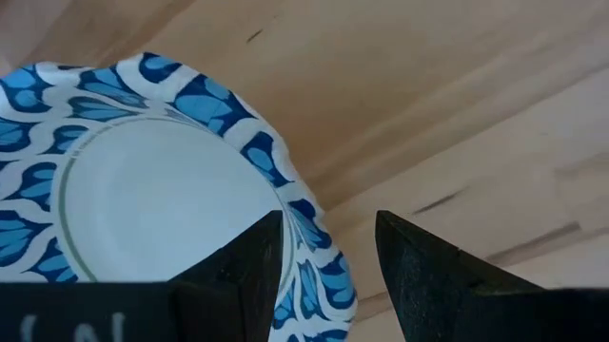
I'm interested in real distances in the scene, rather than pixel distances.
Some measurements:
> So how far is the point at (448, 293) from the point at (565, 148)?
10.8 cm.
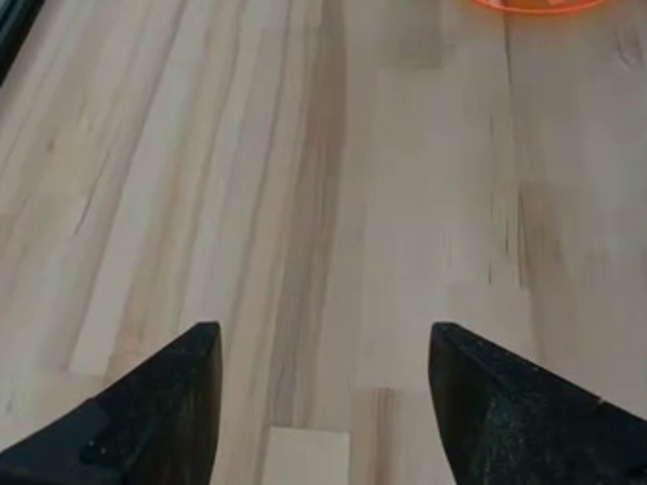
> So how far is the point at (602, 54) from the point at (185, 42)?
30.9 cm.
